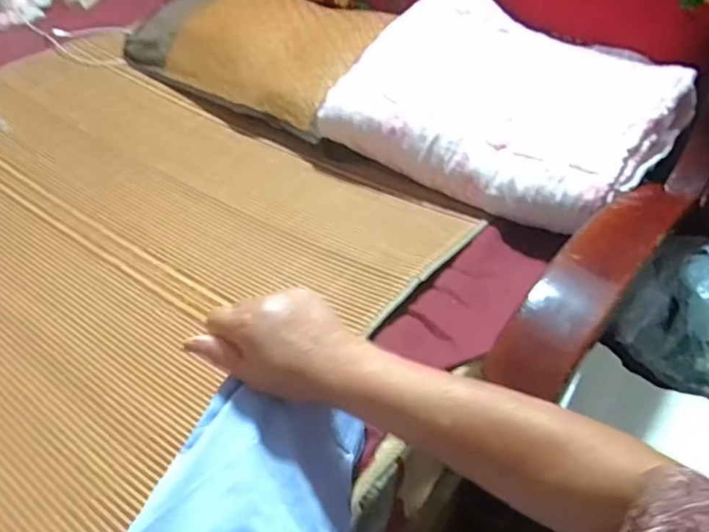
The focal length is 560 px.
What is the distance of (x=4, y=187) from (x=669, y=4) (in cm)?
100.6

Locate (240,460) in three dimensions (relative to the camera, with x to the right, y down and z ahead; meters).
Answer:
(-0.082, 0.141, 0.391)

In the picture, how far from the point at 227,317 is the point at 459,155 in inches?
17.60

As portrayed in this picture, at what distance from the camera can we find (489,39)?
2.949 feet

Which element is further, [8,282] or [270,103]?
[270,103]

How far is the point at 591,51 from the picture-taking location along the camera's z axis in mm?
906

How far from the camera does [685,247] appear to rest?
76.4cm

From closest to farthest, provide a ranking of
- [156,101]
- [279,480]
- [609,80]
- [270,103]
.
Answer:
1. [279,480]
2. [609,80]
3. [270,103]
4. [156,101]

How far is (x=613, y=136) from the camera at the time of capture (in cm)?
71.2

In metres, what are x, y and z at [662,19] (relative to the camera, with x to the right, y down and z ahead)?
(0.442, -0.351, 0.830)

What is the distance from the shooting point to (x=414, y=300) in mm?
650

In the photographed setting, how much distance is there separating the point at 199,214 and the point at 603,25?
0.67 m

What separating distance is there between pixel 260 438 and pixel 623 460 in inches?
9.76

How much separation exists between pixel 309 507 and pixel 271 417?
0.07m

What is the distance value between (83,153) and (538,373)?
31.78 inches

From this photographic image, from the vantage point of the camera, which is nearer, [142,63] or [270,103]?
[270,103]

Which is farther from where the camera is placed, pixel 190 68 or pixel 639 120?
pixel 190 68

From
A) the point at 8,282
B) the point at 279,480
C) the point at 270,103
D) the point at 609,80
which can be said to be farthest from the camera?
the point at 270,103

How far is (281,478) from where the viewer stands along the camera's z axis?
405 mm

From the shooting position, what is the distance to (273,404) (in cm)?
43.4

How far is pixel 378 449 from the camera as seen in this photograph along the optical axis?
524 millimetres

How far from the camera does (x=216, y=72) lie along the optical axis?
1050mm

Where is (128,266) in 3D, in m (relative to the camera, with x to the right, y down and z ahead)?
(-0.296, 0.002, 0.737)
